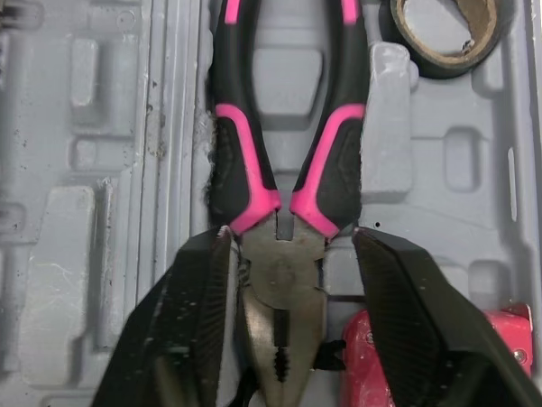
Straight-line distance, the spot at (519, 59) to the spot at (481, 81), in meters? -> 0.013 m
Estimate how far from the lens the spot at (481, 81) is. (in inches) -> 5.0 in
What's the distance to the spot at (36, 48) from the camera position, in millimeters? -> 130 mm
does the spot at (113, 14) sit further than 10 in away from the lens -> no
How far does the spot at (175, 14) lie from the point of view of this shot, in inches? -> 4.6 in
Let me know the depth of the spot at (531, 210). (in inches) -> 4.6 in
